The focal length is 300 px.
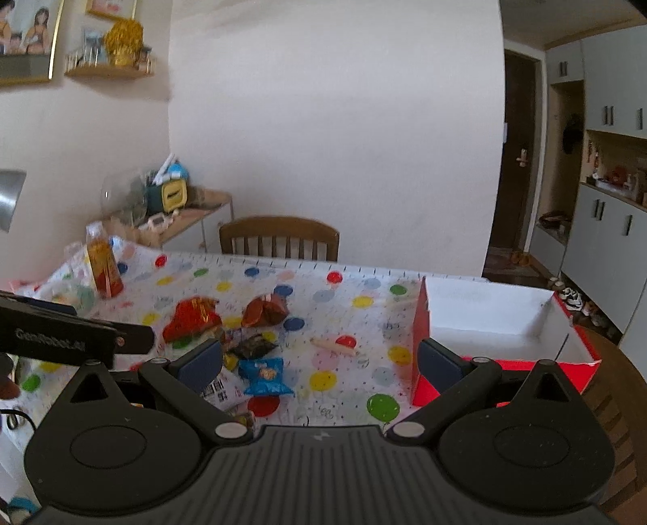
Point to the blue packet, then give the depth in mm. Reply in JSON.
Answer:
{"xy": [265, 377], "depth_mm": 389}

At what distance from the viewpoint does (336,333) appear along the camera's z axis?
1.766 ft

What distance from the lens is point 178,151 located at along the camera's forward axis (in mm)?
1355

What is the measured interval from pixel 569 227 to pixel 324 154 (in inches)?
89.08

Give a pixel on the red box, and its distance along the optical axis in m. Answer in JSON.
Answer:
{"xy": [497, 327], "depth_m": 0.509}

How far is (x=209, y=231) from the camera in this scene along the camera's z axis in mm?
1224

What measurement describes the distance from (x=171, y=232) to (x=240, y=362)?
73.3 centimetres

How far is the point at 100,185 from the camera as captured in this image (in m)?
0.910

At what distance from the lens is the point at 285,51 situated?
1095mm

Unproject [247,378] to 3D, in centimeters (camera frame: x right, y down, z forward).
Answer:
(-11.0, 16.5, 42.9)

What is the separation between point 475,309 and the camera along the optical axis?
0.509 metres

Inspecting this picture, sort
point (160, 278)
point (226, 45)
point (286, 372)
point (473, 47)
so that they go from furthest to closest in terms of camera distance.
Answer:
point (226, 45), point (473, 47), point (160, 278), point (286, 372)

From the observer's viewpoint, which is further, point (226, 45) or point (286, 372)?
point (226, 45)

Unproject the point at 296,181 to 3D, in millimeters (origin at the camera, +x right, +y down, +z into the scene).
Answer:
(-109, -404, 1356)

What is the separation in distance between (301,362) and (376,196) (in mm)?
1028

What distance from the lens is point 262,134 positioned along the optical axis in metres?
1.278

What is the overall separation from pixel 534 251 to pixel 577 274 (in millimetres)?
782

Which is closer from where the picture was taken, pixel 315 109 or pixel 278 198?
pixel 315 109

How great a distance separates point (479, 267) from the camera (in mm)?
1398
